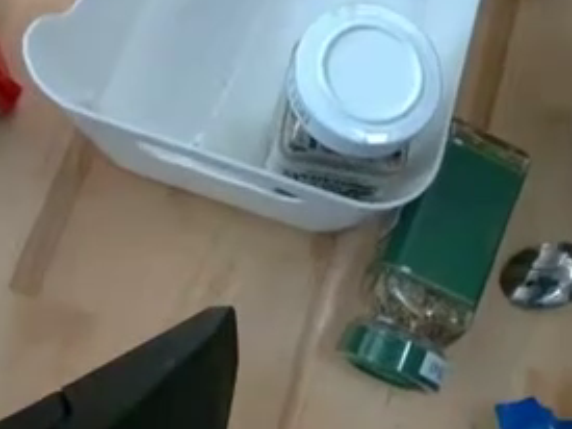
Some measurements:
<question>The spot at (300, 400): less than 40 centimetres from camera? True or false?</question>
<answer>true</answer>
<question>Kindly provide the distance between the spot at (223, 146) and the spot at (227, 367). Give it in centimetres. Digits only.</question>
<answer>20.1</answer>
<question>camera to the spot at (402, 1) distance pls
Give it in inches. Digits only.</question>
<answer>12.8</answer>
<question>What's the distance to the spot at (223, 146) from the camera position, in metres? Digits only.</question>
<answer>0.297</answer>
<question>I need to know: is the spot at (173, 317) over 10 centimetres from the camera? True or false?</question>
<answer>true</answer>
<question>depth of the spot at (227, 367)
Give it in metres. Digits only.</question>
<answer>0.104</answer>
